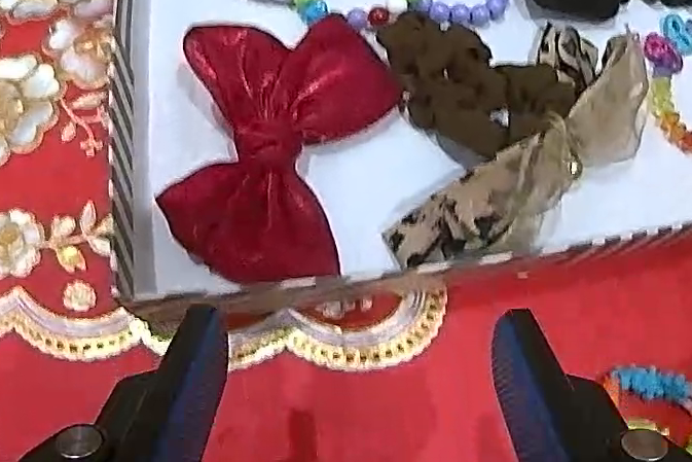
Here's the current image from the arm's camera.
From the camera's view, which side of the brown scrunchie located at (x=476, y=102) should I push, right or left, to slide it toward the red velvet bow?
right

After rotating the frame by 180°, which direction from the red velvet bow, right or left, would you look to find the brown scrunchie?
left

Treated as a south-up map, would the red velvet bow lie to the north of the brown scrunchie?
yes

